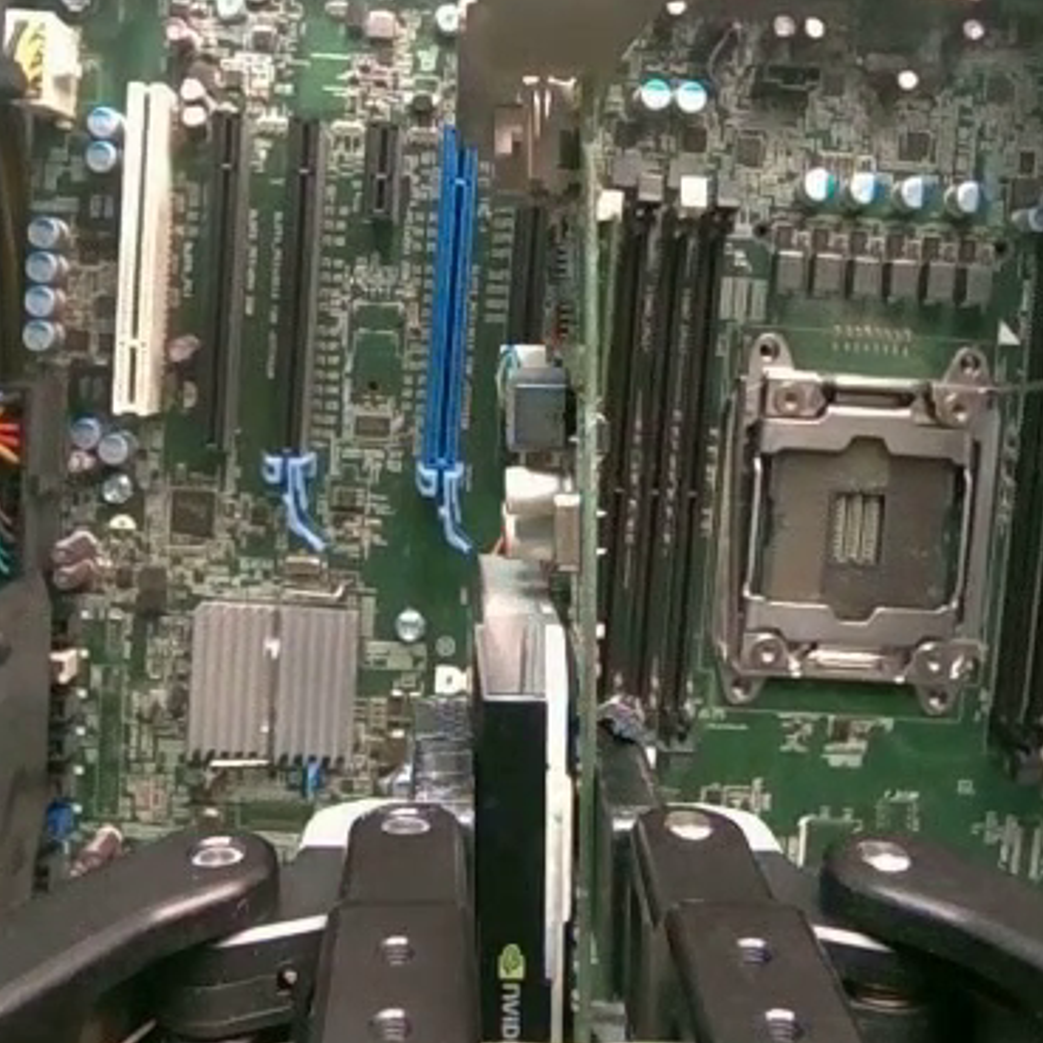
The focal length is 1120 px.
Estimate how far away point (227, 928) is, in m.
0.093
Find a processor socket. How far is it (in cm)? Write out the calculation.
Position in the image: (857, 479)
Edges: (842, 678), (863, 376)
Size in pixels = √((863 - 842)² + (678 - 376)²) = 303 px
Real size ≈ 8.4 cm
Distance from the camera = focal length · real size / size in pixels = 1120 · 8.4 / 303 = 31.0 cm
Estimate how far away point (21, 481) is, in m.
0.281
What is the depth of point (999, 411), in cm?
30.6
